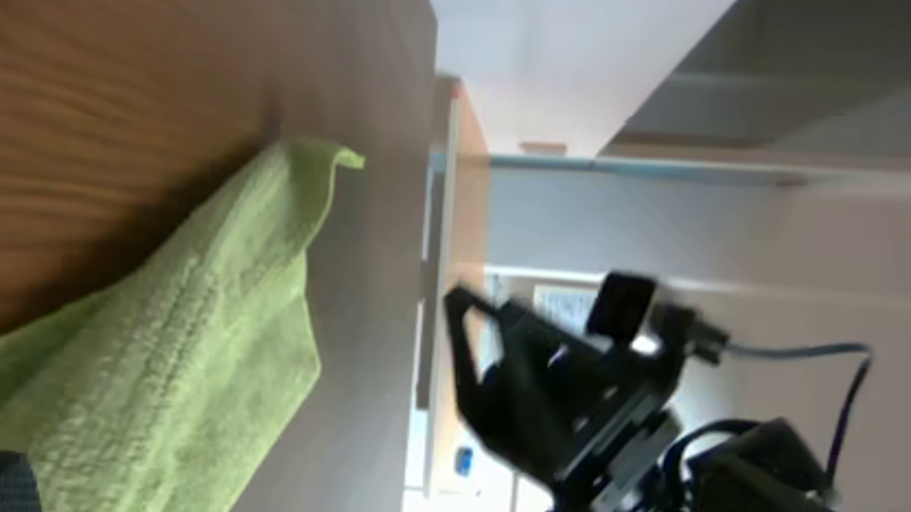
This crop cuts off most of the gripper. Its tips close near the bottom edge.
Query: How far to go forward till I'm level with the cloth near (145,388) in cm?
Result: 9.0 cm or so.
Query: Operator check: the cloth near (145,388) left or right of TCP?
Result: It's left for the cloth near (145,388).
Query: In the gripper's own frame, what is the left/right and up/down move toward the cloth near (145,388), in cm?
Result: Go 5.9 cm to the left and 5.4 cm down.
